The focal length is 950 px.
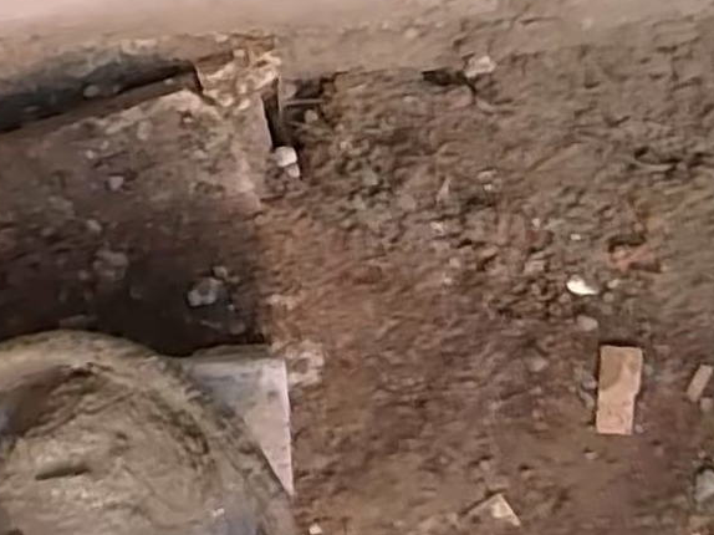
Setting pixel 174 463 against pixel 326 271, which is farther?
pixel 326 271

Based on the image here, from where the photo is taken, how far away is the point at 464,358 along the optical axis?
102.9 cm

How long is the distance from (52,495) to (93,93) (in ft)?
1.76

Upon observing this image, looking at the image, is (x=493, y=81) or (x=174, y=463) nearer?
(x=174, y=463)

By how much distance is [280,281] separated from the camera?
3.299 ft

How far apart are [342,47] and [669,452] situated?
21.49 inches

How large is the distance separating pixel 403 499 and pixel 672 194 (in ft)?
1.45

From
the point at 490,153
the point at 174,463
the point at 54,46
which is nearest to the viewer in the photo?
the point at 174,463

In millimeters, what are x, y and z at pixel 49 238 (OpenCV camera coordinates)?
(-320, -30, 963)

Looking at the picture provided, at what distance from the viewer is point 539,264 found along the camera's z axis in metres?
1.05

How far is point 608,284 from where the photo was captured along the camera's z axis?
1.06 metres

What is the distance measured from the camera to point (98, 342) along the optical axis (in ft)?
2.06

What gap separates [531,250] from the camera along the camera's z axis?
1.05m

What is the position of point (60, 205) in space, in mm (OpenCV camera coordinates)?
(-306, -63, 955)

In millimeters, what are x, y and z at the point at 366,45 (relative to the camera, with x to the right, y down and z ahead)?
(10, -240, 1014)

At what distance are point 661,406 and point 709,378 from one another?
62 mm

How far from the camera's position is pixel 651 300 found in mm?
1055

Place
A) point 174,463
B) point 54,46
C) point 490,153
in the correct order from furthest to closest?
point 490,153 > point 54,46 > point 174,463

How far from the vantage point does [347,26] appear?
0.99 meters

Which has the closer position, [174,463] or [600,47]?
[174,463]

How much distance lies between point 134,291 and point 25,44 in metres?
0.28

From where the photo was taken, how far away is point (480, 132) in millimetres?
1058

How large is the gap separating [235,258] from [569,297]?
0.36 metres
